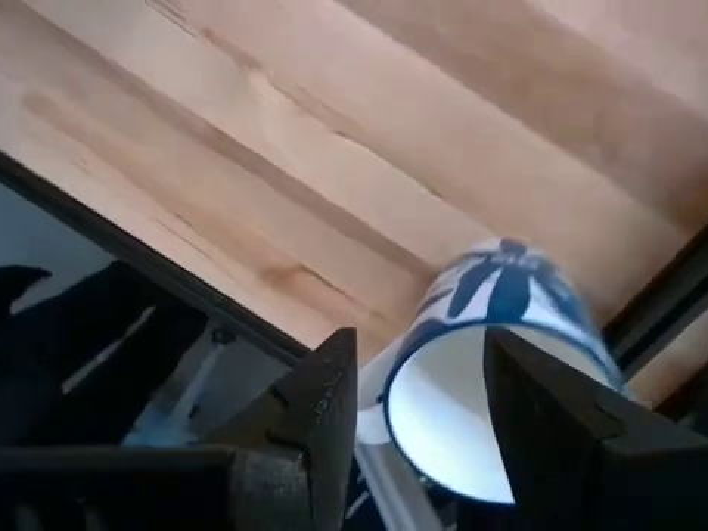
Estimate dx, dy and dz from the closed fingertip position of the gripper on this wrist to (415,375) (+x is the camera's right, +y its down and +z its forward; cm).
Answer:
(0.6, 2.1, 6.3)

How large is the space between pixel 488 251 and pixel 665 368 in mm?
119

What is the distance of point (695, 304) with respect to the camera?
0.705ft

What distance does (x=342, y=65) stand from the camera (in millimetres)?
237

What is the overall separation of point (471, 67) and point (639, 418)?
7.72 inches

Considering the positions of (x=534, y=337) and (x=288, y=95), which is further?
(x=288, y=95)

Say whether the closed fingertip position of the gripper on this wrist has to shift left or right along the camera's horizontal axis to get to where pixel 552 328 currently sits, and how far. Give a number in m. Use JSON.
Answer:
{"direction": "right", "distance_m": 0.048}

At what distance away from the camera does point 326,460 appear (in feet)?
0.227

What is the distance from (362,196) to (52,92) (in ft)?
0.637

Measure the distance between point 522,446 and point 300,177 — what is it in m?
0.211

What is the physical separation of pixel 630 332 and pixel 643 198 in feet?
0.217

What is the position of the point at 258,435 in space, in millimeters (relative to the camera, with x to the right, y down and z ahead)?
(-12, 22, 61)

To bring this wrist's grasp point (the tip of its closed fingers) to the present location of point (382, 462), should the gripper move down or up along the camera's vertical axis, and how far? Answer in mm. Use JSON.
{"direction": "down", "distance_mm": 97}

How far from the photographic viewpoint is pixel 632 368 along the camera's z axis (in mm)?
234

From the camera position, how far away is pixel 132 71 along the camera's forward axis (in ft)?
0.882

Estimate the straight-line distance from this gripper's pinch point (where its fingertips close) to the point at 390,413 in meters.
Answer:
0.080

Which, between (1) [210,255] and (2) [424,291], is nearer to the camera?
(2) [424,291]

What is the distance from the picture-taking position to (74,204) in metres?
0.315

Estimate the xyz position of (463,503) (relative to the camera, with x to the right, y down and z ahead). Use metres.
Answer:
(0.062, 0.135, 0.267)

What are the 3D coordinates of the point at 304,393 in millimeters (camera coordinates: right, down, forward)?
(-7, 19, 73)

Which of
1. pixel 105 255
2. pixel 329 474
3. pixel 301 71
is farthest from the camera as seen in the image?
pixel 105 255

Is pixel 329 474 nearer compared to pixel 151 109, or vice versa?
pixel 329 474

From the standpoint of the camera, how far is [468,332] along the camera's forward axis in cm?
15.8

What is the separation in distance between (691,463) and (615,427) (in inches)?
0.70

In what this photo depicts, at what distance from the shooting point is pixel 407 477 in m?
0.276

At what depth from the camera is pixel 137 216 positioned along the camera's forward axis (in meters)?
0.305

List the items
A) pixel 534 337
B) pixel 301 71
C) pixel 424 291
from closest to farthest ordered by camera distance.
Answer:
pixel 534 337, pixel 301 71, pixel 424 291
